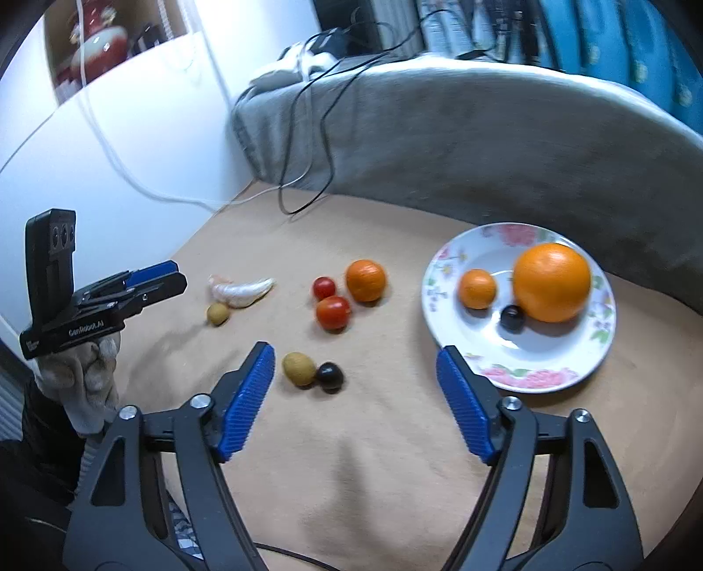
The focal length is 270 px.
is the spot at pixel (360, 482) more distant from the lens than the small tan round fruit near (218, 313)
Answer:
no
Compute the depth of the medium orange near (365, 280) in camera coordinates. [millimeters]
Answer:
247mm
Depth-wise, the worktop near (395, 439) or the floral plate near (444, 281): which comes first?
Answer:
the worktop
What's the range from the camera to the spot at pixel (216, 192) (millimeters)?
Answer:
484mm
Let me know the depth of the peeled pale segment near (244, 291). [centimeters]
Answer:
29.6cm
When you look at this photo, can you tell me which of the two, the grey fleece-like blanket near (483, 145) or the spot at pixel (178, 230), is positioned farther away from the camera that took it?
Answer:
the spot at pixel (178, 230)
